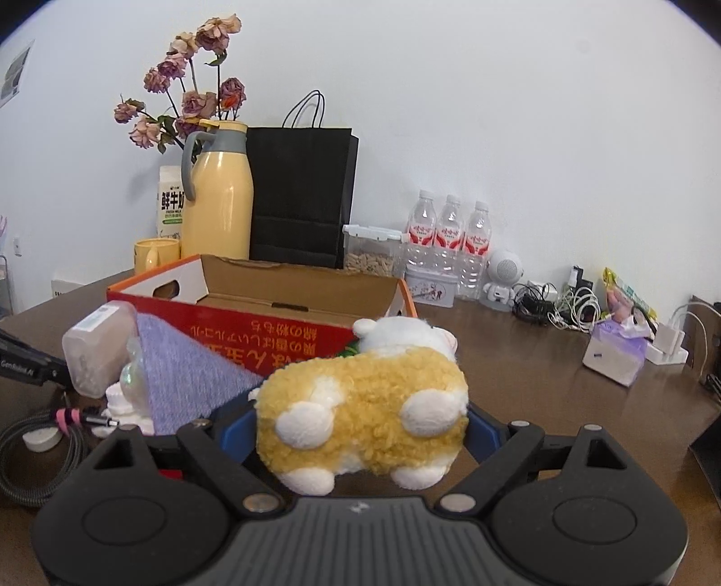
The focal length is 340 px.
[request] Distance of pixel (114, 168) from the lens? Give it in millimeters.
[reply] 773 mm
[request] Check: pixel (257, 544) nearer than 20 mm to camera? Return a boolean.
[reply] False
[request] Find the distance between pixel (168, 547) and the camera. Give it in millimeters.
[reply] 39 mm
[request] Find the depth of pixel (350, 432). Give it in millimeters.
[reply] 113 mm
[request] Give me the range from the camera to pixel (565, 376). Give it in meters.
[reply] 0.415 m
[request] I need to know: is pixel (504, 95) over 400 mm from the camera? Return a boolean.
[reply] True
